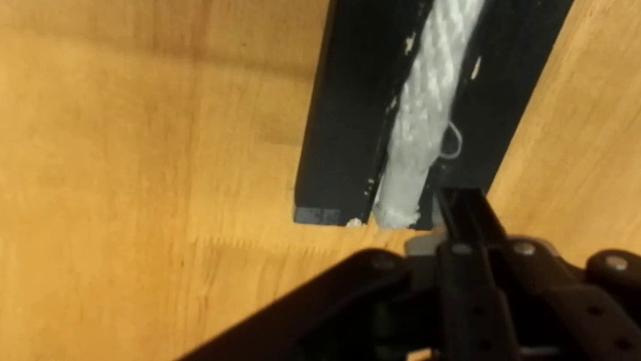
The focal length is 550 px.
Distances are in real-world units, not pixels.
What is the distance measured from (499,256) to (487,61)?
0.066 metres

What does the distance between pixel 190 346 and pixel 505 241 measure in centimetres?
24.4

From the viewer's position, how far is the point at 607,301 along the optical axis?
9.8 centimetres

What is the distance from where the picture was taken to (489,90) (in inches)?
6.61

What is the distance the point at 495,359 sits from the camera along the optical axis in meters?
0.083

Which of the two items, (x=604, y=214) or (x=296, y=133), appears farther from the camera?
(x=604, y=214)

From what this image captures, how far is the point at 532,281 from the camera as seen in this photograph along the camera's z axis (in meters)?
0.110

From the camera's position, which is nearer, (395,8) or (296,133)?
(395,8)

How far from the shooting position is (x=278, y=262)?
29.1 cm

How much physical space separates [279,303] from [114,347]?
0.827 feet

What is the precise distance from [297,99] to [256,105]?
0.69 inches

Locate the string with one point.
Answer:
(440, 47)

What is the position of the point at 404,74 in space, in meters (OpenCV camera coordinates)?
(0.025, -0.032, 0.163)

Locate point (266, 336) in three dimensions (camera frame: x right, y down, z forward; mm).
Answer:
(-9, 27, 98)

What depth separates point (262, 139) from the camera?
244 mm

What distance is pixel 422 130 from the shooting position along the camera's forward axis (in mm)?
173

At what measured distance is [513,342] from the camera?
88mm

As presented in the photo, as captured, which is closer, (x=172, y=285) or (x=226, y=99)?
(x=226, y=99)
